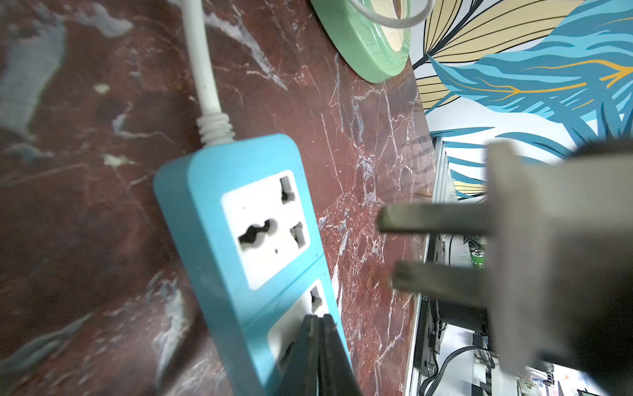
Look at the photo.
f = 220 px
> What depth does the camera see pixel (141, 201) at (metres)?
about 0.080 metres
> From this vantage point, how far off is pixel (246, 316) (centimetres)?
about 7.5 centimetres
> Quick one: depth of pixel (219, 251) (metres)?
about 0.069 metres
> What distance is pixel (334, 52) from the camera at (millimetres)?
about 180 millimetres
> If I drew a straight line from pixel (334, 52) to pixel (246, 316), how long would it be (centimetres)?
about 18.5 centimetres
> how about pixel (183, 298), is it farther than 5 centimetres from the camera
yep
